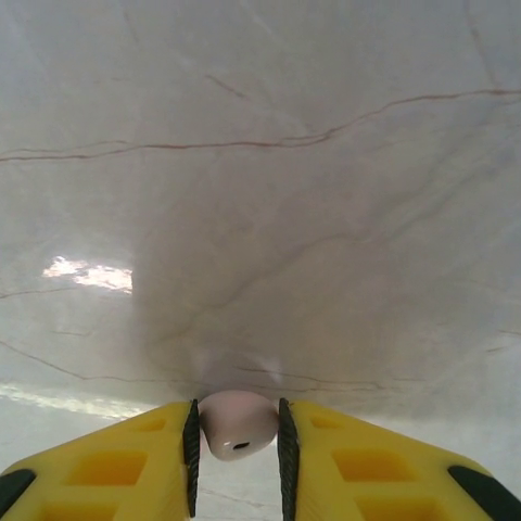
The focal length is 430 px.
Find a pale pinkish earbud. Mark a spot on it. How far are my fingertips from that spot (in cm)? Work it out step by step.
Where the fingertips would meet: pixel (238, 422), depth ≈ 9.3 cm
Pale pinkish earbud: pixel (238, 418), depth ≈ 8.9 cm
Forward = object depth - fingertip depth = 8.9 - 9.3 = -0.4 cm
Right of the fingertips ≈ 0.0 cm
Down from the fingertips ≈ -0.2 cm
Distance = sqrt(forward^2 + right^2 + down^2) = sqrt((-0.4)^2 + 0.0^2 + (-0.2)^2) = 0.4 cm
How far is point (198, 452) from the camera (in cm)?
9.1
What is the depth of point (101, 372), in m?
0.097
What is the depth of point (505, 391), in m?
0.091
